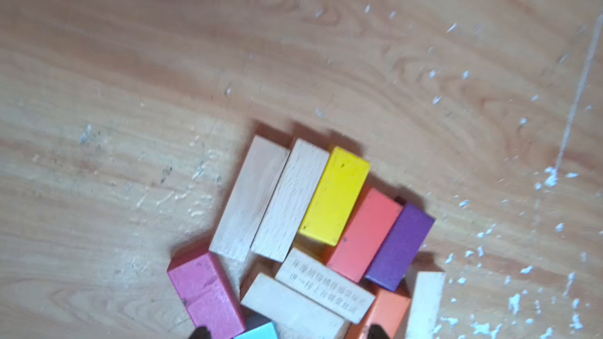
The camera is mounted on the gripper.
- Robot gripper fingers open to 0.7 in: is the yellow block @ column 347, row 169 narrow enough to fit between them? (Y/N)
= N
- Is a finger opening of 0.5 in too small for the plain block @ column 266, row 156? (Y/N)
= Y
- Image-space vertical direction needed to move the plain block @ column 266, row 156 onto the orange block @ column 347, row 258: up or down?
= down
- If the plain block @ column 266, row 156 had to go to where the yellow block @ column 347, row 169 is, what would the move be in the camera's left/right, up/down and forward/back directions? (Unit: inches)
= right: 2.1, down: 0.3 and forward: 0.4
